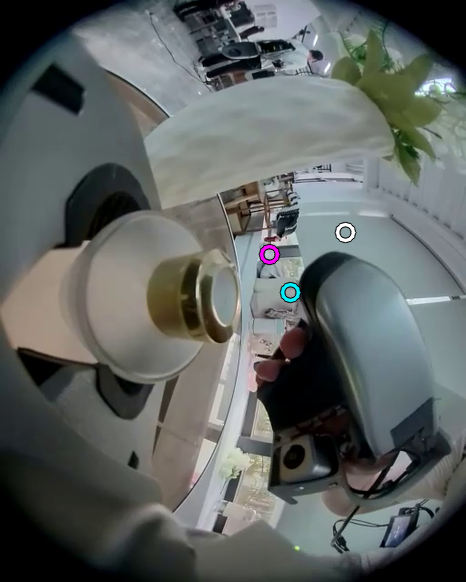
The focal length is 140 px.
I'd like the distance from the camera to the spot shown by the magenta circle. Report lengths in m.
1.193 meters

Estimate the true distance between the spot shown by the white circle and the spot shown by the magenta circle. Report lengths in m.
1.127 meters

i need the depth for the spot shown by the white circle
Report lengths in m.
1.334 meters

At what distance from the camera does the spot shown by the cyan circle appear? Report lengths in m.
0.720 meters

